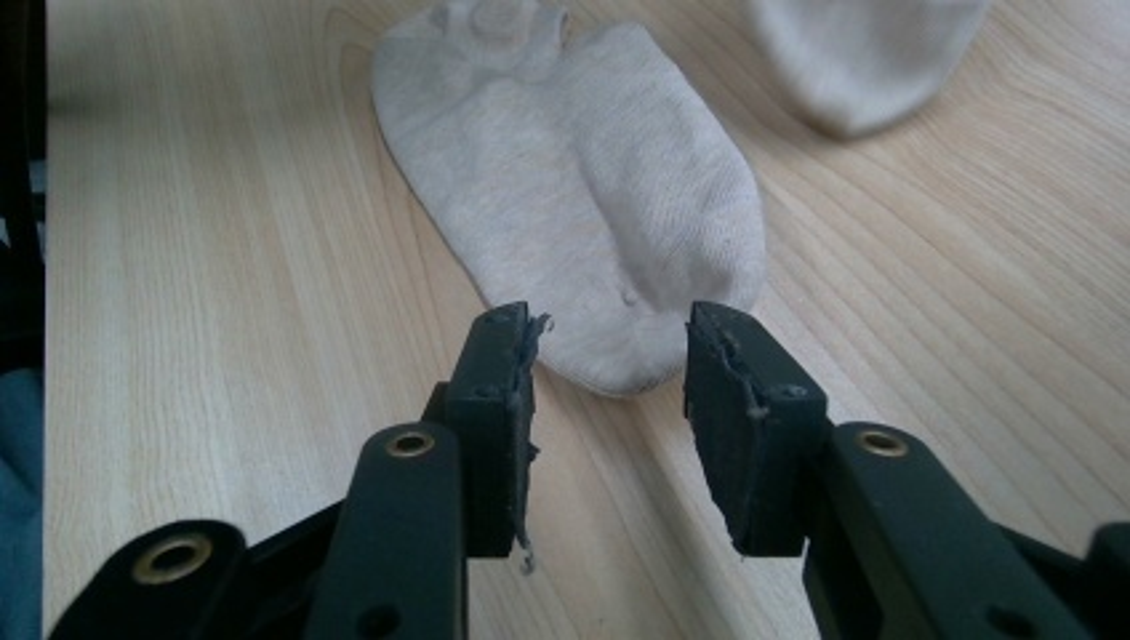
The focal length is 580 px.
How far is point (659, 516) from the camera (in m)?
0.129
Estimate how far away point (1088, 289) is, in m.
0.141
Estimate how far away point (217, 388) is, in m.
0.164
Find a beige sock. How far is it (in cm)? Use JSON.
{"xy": [571, 161], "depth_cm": 17.0}
